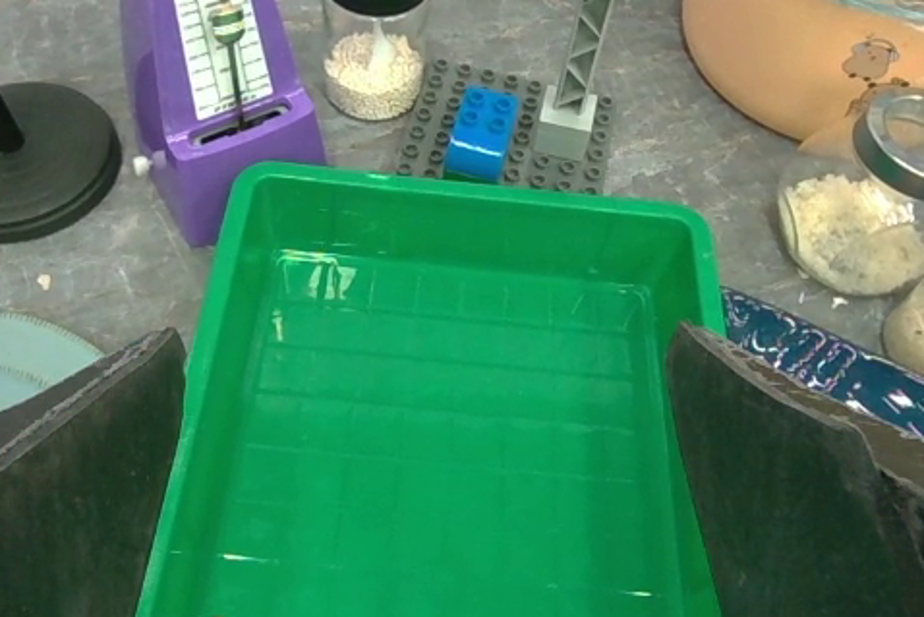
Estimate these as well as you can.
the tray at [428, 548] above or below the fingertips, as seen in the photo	below
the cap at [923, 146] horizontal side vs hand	right
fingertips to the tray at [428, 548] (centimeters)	26
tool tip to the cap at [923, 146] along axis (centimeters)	23
